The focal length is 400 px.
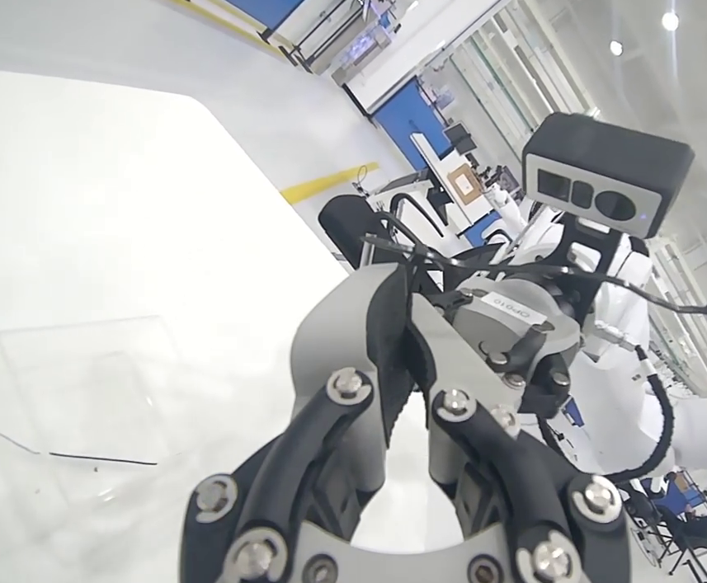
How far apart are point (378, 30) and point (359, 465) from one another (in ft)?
17.040

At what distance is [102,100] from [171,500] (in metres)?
0.407

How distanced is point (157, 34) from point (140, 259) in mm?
2605

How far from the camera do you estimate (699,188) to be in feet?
13.639

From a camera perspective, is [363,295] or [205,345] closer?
[363,295]

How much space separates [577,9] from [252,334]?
588.3 centimetres

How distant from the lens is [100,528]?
0.709 feet

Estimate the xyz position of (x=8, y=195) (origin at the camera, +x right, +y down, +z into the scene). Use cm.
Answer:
(-23.9, -6.6, 29.1)

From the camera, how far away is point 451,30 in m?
3.900

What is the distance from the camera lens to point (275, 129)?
9.208 feet

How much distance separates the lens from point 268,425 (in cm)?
34.7

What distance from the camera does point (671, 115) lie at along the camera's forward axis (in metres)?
3.992

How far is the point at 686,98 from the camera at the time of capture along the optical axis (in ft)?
12.193

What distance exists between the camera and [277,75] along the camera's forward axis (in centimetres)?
369.9

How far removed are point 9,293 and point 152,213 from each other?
16.1cm

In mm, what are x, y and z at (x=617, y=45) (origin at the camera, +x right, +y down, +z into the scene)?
(3010, -2852, 4104)

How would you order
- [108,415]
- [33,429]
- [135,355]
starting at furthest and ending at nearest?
[135,355]
[108,415]
[33,429]

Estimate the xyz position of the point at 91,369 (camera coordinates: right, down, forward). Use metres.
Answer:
(-0.166, 0.050, 0.265)

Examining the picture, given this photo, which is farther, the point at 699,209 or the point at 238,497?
the point at 699,209

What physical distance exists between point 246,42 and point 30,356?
13.326 ft

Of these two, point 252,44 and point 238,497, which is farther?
point 252,44

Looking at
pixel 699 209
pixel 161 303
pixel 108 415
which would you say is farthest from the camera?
pixel 699 209

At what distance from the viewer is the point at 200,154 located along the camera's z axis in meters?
0.532
